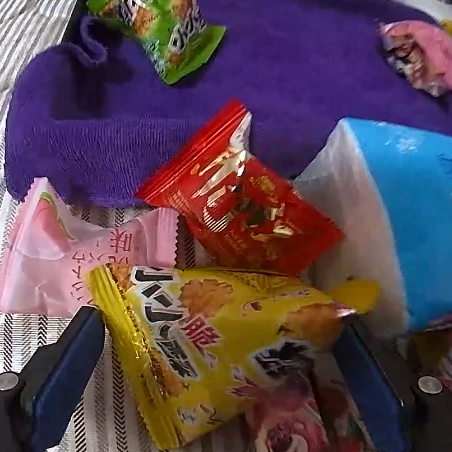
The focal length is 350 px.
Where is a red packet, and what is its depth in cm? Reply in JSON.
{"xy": [240, 199], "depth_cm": 12.5}
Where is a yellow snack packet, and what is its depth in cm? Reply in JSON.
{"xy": [212, 350], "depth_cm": 9.2}
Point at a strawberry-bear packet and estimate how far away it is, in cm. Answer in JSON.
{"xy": [301, 451], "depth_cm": 9.5}
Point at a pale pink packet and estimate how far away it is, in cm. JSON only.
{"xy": [66, 255], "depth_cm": 11.4}
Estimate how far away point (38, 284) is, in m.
0.114
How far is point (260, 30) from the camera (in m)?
0.236
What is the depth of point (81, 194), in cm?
14.3
